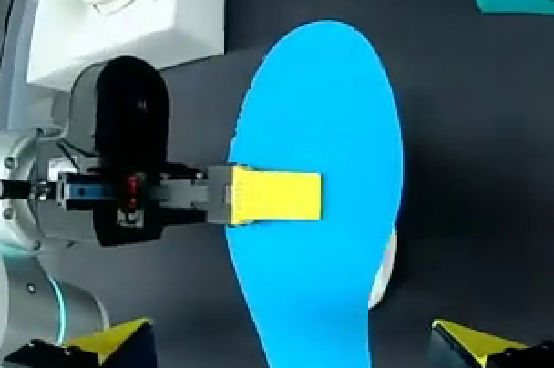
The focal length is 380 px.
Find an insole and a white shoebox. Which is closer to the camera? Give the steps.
Insole: pixel (321, 113), depth ≈ 18.0 cm
White shoebox: pixel (170, 26), depth ≈ 45.9 cm
Depths: 18.0 < 45.9
Answer: insole
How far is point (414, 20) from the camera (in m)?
0.485
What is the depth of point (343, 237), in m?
0.176
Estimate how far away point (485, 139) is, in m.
0.458
